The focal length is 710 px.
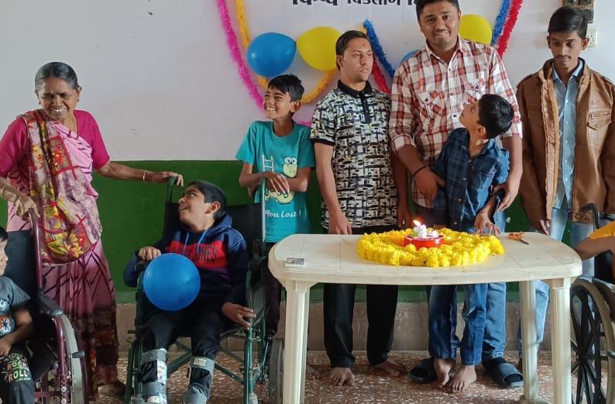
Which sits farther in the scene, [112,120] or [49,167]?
[112,120]

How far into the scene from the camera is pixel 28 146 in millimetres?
2933

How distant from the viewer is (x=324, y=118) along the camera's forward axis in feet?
10.5

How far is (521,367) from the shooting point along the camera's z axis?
3.33m

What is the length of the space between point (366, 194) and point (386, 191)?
0.10 m

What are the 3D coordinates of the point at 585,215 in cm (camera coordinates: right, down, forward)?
(122, 6, 301)

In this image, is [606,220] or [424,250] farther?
[606,220]

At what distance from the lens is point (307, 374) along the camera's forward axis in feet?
11.3

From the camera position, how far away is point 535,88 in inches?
128

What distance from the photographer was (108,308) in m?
3.09

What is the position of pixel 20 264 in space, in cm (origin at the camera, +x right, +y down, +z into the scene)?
(-106, 23, 272)

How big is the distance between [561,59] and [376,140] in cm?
93

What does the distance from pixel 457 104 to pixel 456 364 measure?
125 centimetres

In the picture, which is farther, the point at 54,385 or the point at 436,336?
the point at 436,336

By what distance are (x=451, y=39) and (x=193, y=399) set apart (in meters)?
1.89

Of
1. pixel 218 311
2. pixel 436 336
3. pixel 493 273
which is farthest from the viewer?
pixel 436 336

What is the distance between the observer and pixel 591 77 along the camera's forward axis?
3.19m

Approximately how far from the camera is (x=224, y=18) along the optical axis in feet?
11.9

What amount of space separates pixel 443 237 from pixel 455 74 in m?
0.95

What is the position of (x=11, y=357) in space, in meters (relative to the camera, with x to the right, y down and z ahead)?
(-0.97, 0.51, 2.42)

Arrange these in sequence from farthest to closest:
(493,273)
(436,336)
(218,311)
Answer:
(436,336)
(218,311)
(493,273)

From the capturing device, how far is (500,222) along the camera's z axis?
3.17 m

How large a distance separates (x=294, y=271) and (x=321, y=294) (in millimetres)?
1572
